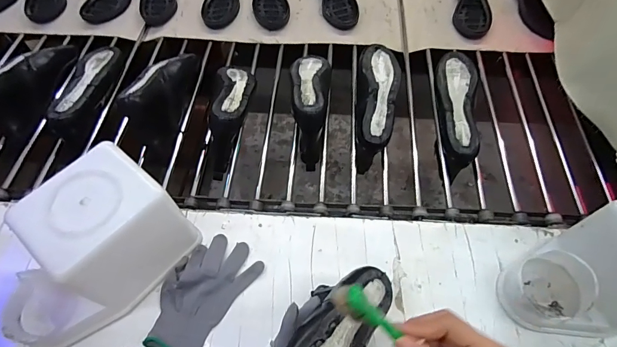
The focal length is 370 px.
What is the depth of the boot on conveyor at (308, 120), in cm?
73.1
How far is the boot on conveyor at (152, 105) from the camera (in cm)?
72.9
